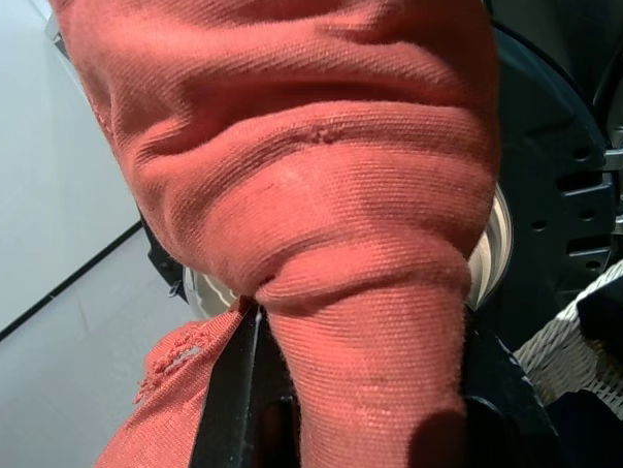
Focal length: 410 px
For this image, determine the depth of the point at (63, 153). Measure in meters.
1.272
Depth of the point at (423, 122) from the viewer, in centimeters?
7.7
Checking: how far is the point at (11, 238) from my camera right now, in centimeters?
126.9
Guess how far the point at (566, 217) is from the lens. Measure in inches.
11.5
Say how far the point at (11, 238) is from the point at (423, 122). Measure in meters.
1.551
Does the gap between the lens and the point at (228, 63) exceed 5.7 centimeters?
yes
